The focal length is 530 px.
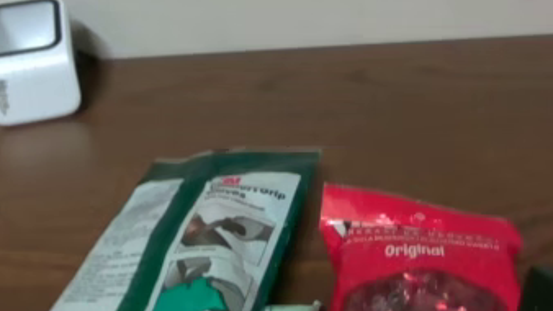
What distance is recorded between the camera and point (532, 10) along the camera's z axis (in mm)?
593

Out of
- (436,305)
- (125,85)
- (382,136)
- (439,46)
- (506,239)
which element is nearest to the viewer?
(436,305)

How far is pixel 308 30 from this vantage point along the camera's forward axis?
23.51 inches

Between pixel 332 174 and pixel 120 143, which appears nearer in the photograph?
pixel 332 174

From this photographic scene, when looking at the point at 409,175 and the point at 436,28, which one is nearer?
the point at 409,175

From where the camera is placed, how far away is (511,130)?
45.4 centimetres

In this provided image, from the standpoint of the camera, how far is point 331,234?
1.043 ft

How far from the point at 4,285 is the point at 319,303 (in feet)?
0.65

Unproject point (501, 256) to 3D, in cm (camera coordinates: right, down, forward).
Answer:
(11.5, 5.1, 28.3)

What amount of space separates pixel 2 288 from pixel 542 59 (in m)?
0.54

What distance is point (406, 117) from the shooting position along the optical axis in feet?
1.57

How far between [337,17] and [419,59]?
0.328ft

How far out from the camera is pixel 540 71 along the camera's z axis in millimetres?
541

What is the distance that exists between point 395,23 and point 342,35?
0.06m

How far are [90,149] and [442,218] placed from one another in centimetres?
29.3

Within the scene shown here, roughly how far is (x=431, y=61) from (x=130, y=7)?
333 millimetres

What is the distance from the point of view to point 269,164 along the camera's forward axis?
1.203 feet

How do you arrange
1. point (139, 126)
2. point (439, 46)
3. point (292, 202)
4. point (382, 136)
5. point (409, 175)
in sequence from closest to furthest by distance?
point (292, 202) → point (409, 175) → point (382, 136) → point (139, 126) → point (439, 46)

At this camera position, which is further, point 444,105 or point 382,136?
point 444,105

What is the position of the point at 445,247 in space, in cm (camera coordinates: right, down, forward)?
(8.8, 4.8, 28.6)

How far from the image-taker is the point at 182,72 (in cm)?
57.2

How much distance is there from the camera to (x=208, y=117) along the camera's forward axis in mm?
490

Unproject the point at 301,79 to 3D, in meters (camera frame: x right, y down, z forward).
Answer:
(0.025, -0.078, 0.544)
